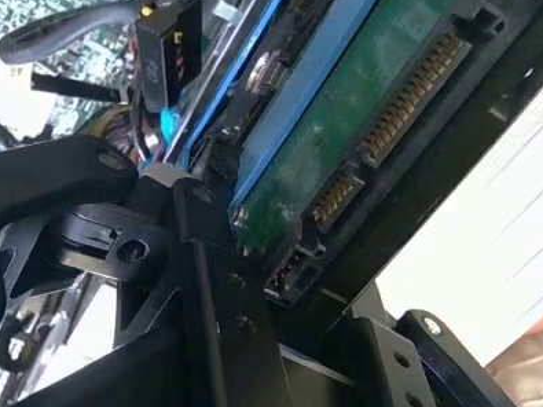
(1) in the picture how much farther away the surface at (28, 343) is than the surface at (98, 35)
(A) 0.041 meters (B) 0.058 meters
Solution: B
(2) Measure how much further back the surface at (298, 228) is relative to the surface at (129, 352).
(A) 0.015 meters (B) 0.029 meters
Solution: B
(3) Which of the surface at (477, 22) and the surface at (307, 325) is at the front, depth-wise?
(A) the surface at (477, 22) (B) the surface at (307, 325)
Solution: A
